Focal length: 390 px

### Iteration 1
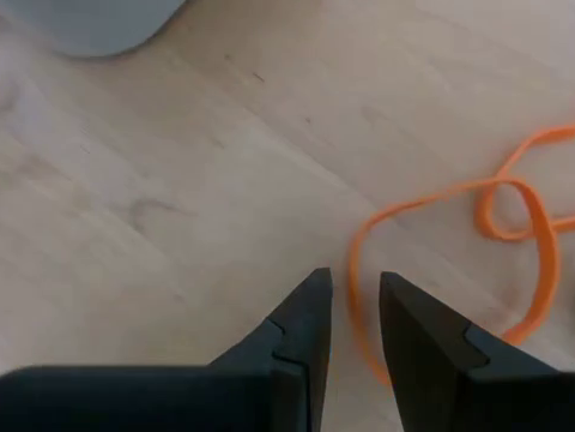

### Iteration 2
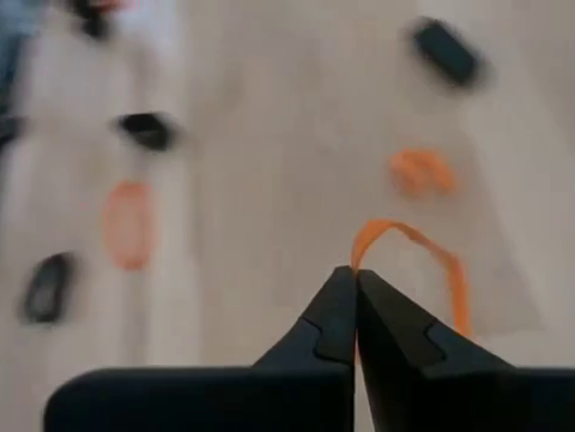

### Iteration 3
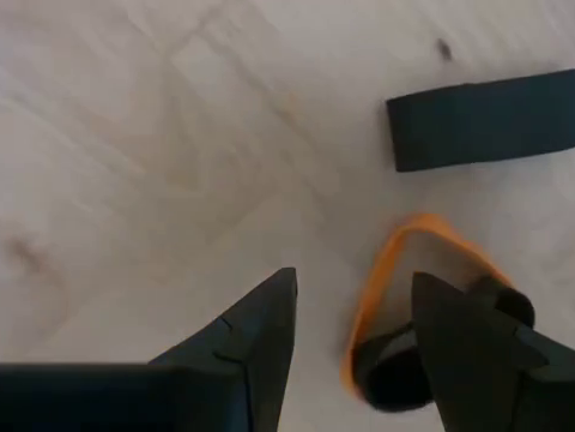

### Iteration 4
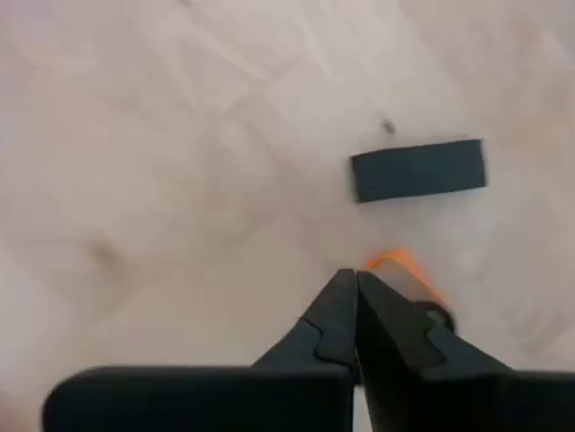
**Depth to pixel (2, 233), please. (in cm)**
Approximately 17.0 cm.

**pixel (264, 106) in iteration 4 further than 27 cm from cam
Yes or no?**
No.

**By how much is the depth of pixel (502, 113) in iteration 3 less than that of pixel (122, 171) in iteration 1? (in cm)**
2.1 cm.

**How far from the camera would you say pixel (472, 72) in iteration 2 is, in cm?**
Approximately 22.4 cm.

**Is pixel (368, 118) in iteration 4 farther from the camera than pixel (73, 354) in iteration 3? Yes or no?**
Yes.

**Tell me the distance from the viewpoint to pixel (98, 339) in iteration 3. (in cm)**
Approximately 12.4 cm.

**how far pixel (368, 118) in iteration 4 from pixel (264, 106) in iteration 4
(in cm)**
Approximately 4.4 cm.

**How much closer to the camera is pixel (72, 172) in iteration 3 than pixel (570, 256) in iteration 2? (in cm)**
6.6 cm.

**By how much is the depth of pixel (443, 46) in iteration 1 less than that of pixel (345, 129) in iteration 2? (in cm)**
14.3 cm.

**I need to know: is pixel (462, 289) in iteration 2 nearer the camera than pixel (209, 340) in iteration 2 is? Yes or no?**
Yes.

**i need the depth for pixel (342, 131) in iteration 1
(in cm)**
Approximately 11.5 cm.

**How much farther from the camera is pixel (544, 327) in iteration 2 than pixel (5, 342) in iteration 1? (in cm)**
6.4 cm.

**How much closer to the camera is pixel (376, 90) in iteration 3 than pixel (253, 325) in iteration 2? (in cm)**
13.2 cm.

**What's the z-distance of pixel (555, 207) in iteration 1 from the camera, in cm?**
Approximately 11.2 cm.

